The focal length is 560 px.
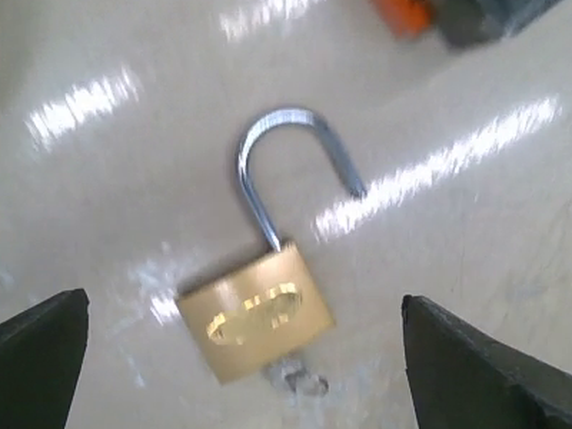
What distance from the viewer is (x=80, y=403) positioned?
11.41 inches

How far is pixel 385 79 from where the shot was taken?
0.905 feet

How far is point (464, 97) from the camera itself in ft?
0.93

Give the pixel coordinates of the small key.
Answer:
(293, 376)

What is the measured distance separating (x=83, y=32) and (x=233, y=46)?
0.229ft

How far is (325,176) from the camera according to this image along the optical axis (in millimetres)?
282

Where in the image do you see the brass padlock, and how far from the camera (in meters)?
(256, 309), 0.274 meters

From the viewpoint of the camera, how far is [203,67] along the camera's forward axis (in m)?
0.27

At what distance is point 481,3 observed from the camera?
197mm

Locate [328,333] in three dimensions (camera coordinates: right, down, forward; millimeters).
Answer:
(22, 64, 299)

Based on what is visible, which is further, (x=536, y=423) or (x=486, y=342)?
(x=486, y=342)

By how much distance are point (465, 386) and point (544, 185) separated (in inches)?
8.92

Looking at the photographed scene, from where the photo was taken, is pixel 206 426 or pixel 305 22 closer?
pixel 305 22

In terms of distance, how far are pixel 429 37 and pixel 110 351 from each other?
0.740ft

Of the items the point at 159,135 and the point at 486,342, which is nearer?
the point at 486,342

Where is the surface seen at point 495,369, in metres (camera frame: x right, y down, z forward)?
(0.034, 0.025, 0.092)

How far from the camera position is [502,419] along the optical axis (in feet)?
0.28

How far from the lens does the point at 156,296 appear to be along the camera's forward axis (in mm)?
284

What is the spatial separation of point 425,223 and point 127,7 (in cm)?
18.1
